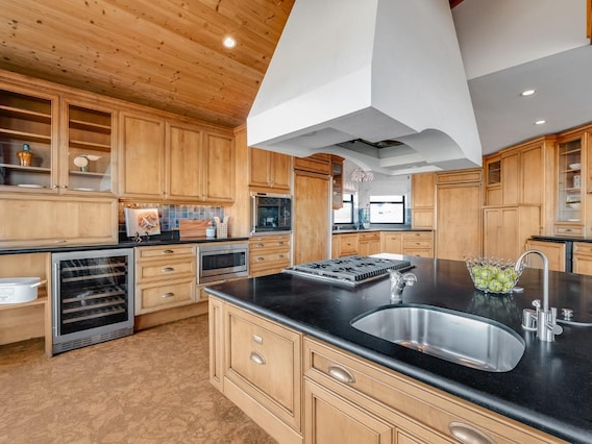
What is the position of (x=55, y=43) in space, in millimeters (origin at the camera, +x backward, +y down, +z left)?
(-2405, -1438, 1928)

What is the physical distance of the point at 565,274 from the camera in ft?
5.88

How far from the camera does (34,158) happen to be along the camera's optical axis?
2.72 meters

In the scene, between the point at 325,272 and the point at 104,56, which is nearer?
the point at 325,272

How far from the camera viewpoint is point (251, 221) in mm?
3715

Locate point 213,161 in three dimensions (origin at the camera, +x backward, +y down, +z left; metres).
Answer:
(-3.76, -0.78, 1.06)

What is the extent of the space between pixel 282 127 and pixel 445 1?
1591 mm

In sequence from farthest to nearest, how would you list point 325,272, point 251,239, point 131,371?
1. point 251,239
2. point 131,371
3. point 325,272

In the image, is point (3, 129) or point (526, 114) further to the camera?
point (526, 114)

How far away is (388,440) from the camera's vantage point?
81cm

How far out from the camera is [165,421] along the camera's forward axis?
1696 millimetres

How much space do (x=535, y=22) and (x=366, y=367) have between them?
8.59 feet

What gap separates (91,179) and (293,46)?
2493 millimetres

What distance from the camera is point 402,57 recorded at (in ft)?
3.95

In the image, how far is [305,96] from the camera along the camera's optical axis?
4.23 feet

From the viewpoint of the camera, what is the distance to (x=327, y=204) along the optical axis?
455 cm

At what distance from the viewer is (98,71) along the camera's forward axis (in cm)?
275

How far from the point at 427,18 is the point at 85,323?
11.5 ft

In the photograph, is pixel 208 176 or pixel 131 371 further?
pixel 208 176

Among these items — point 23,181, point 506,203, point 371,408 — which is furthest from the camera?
point 506,203

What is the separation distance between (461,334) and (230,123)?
144 inches

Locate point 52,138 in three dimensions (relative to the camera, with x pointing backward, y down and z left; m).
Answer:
(-2.70, -0.76, 2.19)

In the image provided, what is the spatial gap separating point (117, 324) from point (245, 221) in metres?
1.71
